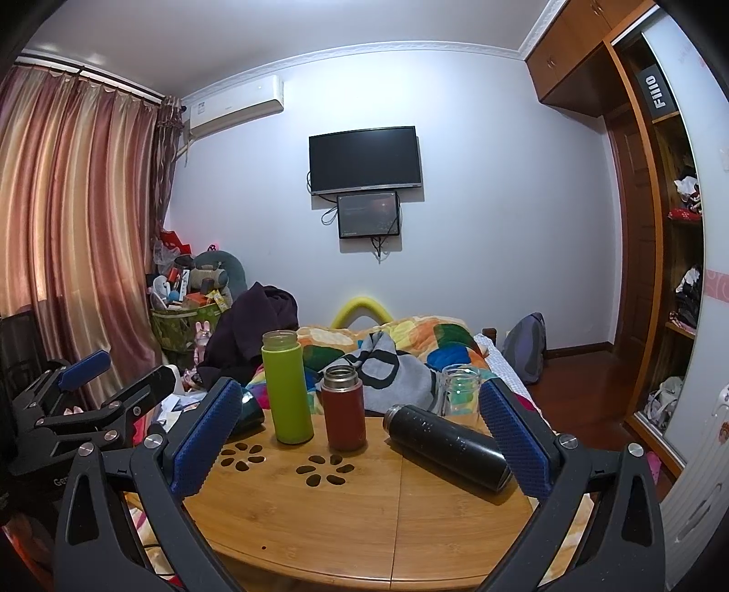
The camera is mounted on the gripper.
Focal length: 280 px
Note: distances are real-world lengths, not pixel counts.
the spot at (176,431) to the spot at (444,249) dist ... 75.9 inches
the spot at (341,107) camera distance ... 67.5 inches
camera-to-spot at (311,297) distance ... 80.5 inches
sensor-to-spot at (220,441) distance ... 3.4 inches
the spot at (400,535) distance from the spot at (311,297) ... 74.2 inches
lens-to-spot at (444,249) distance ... 72.4 inches
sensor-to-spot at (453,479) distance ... 12.0 inches
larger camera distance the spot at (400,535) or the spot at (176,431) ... the spot at (400,535)
